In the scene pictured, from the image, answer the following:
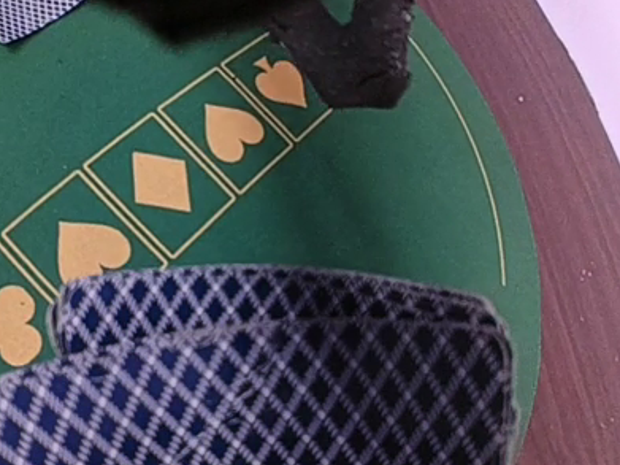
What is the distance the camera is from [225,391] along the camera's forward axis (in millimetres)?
54

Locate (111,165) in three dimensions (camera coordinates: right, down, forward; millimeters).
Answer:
(-83, -29, 215)

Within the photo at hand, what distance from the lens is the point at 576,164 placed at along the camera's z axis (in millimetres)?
411

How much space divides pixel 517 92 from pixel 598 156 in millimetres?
113

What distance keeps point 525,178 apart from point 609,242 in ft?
0.375

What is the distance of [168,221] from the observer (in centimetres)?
22.0

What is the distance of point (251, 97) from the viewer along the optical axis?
263 millimetres

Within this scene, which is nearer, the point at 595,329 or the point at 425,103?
the point at 425,103

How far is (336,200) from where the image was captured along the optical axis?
0.879 feet

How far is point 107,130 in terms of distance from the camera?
0.719 feet

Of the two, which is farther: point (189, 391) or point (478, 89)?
point (478, 89)

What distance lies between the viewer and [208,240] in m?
0.227

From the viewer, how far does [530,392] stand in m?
0.297

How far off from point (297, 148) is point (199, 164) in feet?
0.175

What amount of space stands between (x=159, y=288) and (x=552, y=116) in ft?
1.401

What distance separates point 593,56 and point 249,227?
16.51 inches

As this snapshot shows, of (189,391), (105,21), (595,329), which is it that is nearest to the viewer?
(189,391)

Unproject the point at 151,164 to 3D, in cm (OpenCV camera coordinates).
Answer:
(-6.8, -3.0, 22.5)

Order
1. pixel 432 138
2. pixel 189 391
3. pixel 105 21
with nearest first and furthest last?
pixel 189 391 → pixel 105 21 → pixel 432 138

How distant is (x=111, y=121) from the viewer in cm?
22.2

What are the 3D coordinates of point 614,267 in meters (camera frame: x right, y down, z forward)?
(0.251, 0.024, 0.396)

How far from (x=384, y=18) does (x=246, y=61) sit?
179 millimetres
